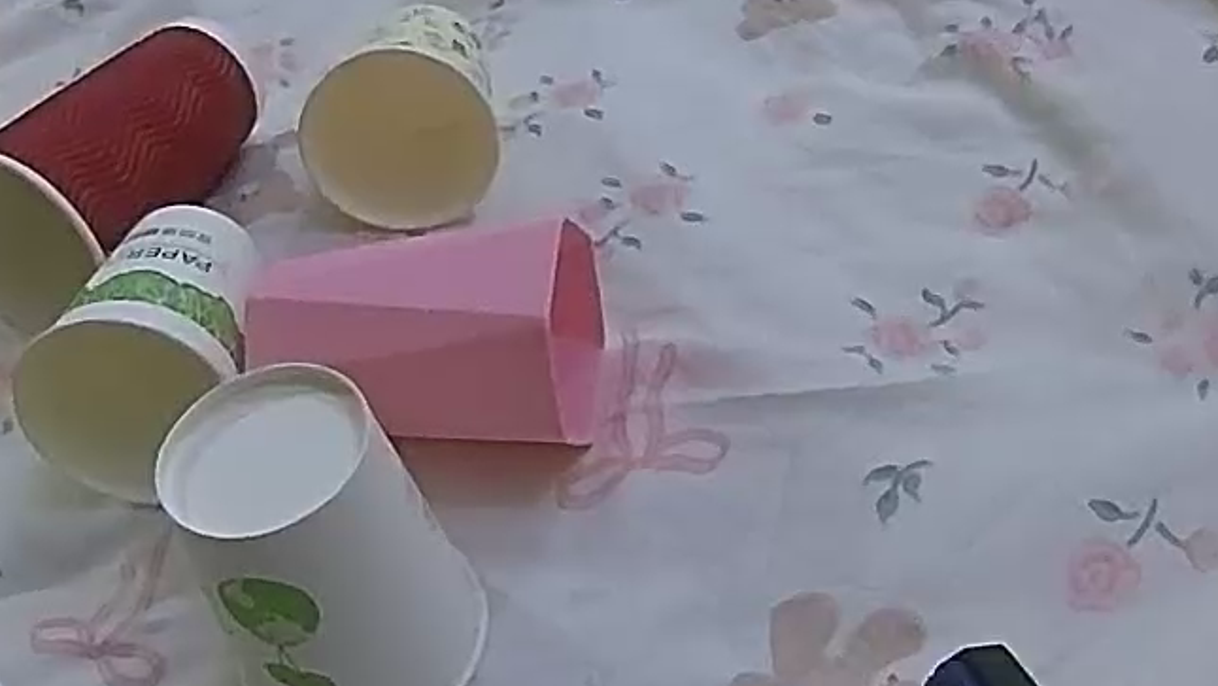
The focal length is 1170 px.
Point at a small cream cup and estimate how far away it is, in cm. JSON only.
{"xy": [403, 123], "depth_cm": 40.1}
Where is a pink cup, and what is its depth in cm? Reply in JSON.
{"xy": [439, 337], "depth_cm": 31.3}
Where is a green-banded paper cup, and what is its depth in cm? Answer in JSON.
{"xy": [131, 344], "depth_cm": 32.4}
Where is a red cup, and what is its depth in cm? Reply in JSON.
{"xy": [101, 176], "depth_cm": 39.8}
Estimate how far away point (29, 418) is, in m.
0.342
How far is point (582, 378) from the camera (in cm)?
33.7
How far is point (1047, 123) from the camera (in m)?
0.373
